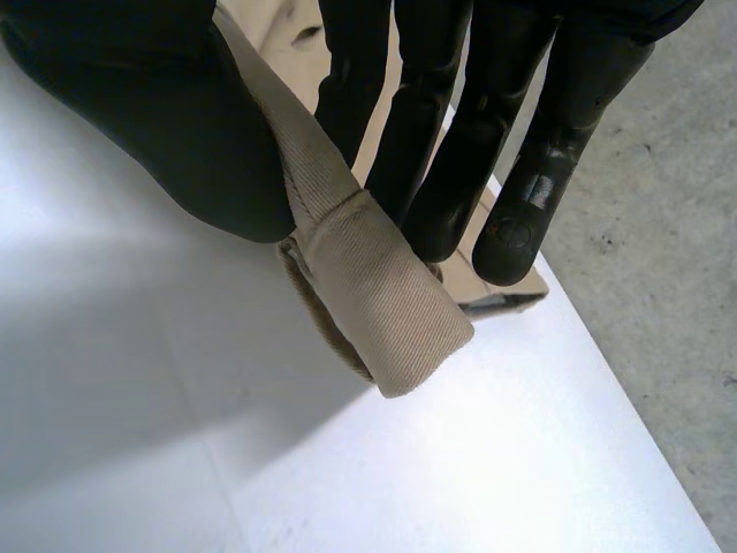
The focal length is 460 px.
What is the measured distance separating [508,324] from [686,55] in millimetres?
360

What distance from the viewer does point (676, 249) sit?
524 millimetres

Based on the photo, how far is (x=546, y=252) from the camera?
1.999 ft

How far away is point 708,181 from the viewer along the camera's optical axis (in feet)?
1.641

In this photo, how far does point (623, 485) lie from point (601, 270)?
0.819 ft

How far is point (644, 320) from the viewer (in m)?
0.550

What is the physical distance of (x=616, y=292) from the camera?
0.564m

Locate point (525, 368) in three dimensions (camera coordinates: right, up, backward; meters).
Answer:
(0.168, -0.100, -0.473)

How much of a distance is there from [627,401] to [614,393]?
28 millimetres

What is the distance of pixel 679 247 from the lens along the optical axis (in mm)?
522

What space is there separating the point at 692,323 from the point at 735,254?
8.8 cm

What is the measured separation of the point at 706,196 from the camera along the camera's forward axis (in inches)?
19.79

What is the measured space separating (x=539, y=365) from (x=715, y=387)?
22.0 cm

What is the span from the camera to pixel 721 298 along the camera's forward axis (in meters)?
0.505

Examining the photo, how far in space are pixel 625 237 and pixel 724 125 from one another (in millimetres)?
152

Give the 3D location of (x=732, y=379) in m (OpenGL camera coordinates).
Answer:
(0.416, -0.121, -0.507)

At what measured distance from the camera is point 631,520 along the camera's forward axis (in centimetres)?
45.2

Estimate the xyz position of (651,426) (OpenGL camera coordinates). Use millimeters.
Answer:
(356, -191, -558)
